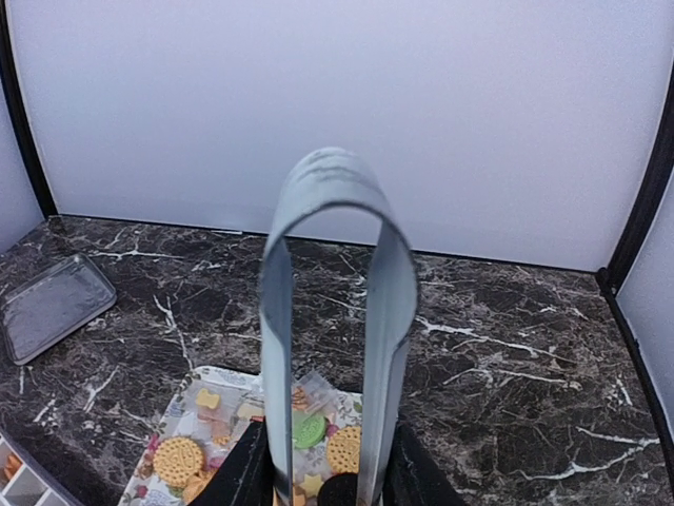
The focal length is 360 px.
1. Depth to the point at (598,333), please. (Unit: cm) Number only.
37.6
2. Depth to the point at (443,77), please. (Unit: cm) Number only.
41.0
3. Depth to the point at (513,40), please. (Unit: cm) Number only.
35.8
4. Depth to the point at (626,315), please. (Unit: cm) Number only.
45.8
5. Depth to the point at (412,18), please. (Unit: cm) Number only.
37.4
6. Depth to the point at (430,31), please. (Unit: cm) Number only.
37.9
